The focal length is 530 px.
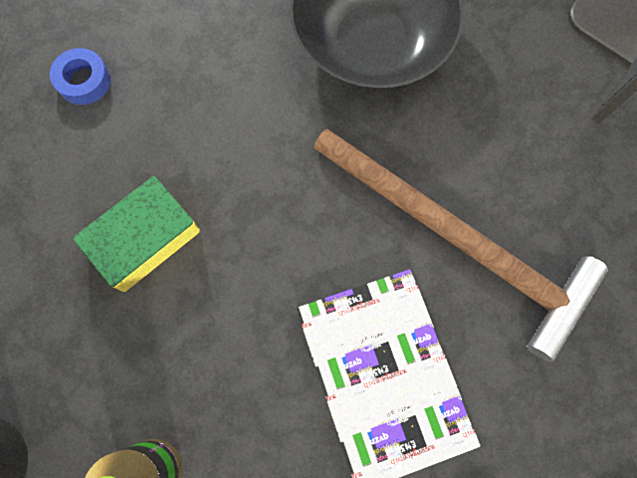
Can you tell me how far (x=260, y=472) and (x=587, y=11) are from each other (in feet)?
2.03

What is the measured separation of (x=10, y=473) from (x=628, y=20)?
0.79m

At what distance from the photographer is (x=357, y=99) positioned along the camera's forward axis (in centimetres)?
59.7

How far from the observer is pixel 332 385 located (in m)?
0.50

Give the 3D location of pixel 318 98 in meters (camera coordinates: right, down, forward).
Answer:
(-0.001, -0.158, 0.596)

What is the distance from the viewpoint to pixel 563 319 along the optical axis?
0.51 metres

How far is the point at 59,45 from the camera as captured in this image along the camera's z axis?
1.991 feet

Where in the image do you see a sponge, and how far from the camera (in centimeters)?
(136, 235), 51.3 centimeters

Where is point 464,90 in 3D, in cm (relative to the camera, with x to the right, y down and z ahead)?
(16.5, -16.8, 60.2)

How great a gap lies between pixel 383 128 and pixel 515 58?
0.18 meters

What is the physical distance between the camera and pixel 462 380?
521 mm

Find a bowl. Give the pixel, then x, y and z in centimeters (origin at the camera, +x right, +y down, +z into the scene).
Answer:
[377,38], at (6.8, -23.1, 61.3)

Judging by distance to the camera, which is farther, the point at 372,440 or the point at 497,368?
the point at 497,368

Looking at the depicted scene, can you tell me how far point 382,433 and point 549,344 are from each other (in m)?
0.18

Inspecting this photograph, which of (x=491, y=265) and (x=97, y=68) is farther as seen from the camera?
(x=97, y=68)

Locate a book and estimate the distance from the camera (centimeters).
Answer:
(386, 378), 50.5 centimeters

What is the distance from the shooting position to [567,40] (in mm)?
621

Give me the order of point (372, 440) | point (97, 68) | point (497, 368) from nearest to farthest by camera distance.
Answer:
point (372, 440)
point (497, 368)
point (97, 68)

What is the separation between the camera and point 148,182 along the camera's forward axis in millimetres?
527

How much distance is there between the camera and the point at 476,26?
2.047ft
